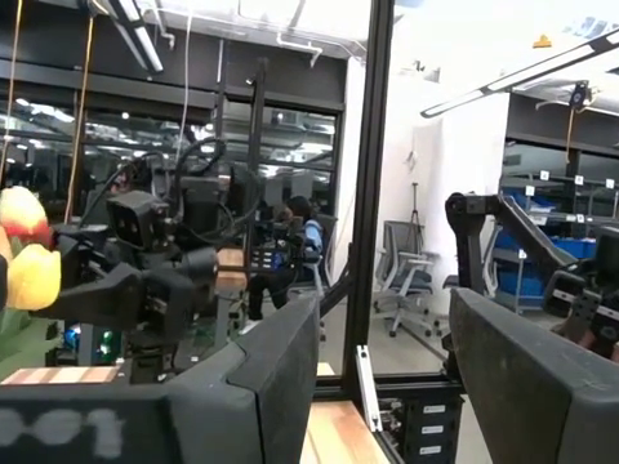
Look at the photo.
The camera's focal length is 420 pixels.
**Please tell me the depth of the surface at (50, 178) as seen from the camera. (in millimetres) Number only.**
4020

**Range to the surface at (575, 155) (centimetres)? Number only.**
502.0

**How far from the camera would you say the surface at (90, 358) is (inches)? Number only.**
76.7

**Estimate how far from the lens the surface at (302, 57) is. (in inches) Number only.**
190.2

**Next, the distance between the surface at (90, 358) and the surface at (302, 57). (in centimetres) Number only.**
396.8

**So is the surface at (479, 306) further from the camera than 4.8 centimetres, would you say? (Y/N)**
Y

